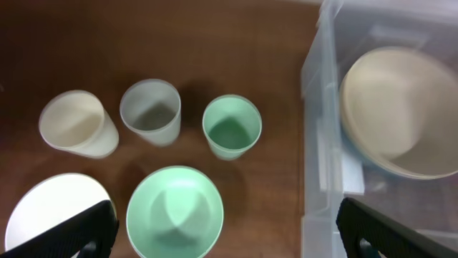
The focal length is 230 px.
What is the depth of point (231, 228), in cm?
33.2
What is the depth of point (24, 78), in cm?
39.6
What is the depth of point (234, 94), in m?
0.413
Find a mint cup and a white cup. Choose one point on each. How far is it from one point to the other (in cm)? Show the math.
Mint cup: at (231, 121), depth ≈ 37.2 cm
White cup: at (150, 110), depth ≈ 36.2 cm
Offset across the image ≈ 12.7 cm
Depth offset = 37.2 − 36.2 = 1.0 cm
Distance = √(offset across the image² + depth offset²) = √(12.7² + 1.0²) = 12.7 cm
